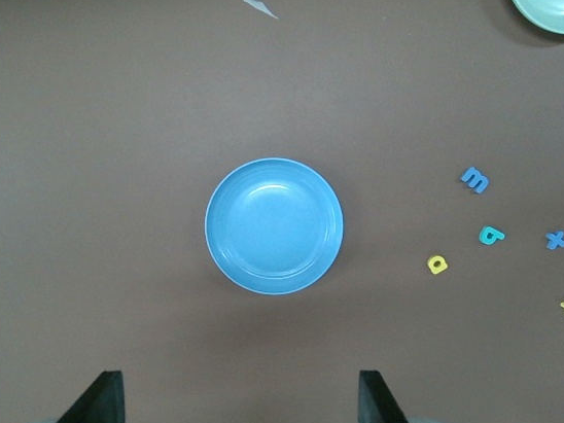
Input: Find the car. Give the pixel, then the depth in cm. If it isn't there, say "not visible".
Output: not visible
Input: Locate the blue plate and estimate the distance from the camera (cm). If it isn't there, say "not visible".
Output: column 274, row 225, 58.8 centimeters
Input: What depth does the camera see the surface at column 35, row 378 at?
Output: About 61.2 centimeters.
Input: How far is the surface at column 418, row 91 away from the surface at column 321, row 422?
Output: About 52.7 centimeters.
